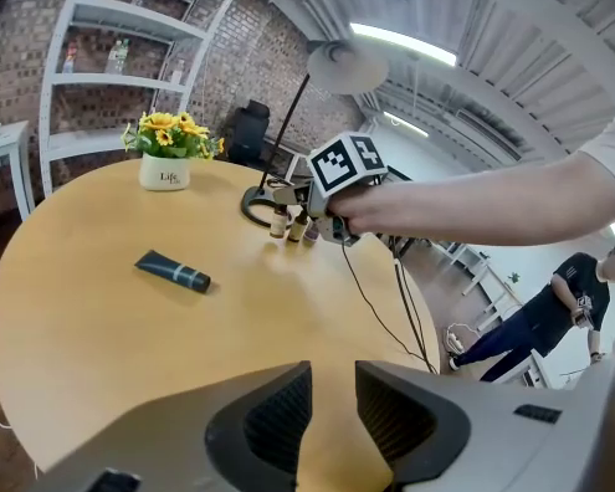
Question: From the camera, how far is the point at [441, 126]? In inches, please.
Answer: 137.5 in

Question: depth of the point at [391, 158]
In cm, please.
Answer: 507.7 cm

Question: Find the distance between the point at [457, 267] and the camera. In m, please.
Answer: 4.680 m

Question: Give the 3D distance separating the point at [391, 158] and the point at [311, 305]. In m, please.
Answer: 6.049 m

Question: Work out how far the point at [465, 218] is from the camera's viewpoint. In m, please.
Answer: 0.181 m

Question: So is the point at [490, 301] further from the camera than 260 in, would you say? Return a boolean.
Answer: false

